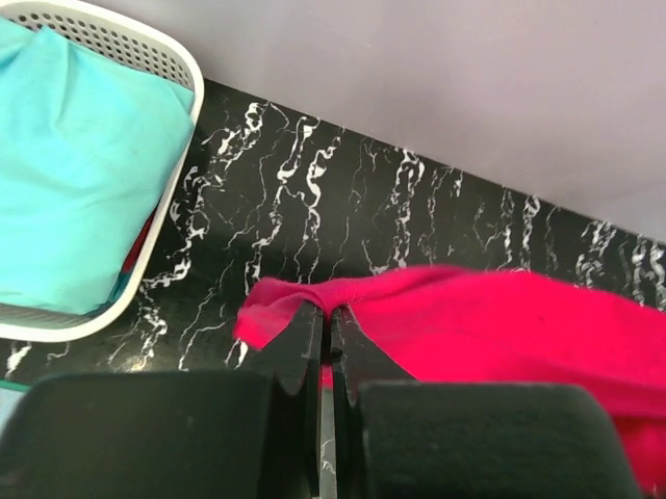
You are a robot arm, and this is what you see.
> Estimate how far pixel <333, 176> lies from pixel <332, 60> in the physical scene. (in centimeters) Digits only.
15.8
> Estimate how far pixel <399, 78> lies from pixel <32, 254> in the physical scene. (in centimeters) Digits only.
41.1
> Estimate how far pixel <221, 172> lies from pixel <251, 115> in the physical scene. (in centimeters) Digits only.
9.3
